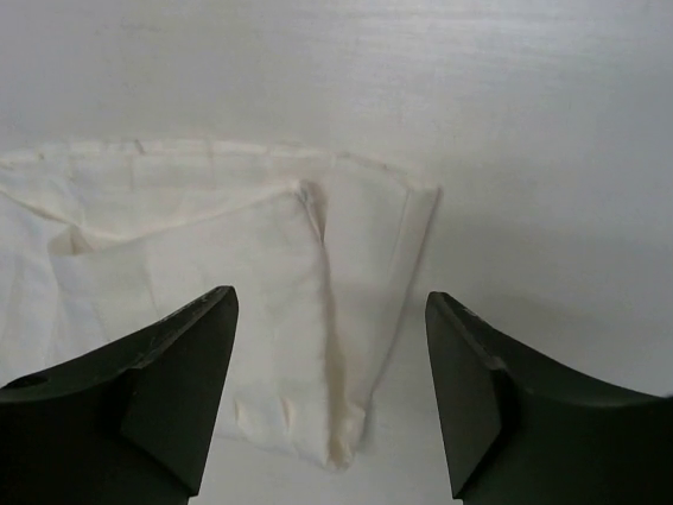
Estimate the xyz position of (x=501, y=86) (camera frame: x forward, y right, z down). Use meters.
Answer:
(0.229, 0.082, -0.083)

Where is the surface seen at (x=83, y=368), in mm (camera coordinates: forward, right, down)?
(85, -46, 21)

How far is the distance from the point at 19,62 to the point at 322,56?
22.4cm

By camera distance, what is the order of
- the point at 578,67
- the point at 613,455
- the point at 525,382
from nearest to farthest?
the point at 613,455, the point at 525,382, the point at 578,67

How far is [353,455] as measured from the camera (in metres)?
0.31

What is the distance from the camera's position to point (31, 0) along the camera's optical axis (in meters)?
0.31

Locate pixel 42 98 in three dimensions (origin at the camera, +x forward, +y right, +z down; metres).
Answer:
(0.325, -0.204, -0.107)

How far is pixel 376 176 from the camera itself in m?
0.26

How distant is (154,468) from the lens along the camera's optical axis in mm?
91

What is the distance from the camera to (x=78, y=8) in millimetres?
299

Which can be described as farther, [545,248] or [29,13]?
[29,13]

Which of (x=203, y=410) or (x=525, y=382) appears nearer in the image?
(x=525, y=382)

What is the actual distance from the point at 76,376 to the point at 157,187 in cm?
24.9

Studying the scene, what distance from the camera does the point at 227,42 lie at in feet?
0.89

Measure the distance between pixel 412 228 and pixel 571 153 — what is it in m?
0.09

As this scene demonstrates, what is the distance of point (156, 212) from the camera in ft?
1.03

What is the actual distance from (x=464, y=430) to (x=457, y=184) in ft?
0.55

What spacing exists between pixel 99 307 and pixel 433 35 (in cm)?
29.6

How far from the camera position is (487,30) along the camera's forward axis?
0.23 m

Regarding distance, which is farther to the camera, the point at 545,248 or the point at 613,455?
the point at 545,248

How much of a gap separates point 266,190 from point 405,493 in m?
0.21

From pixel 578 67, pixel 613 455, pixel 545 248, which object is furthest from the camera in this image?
pixel 545 248

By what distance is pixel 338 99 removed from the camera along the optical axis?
10.12 inches
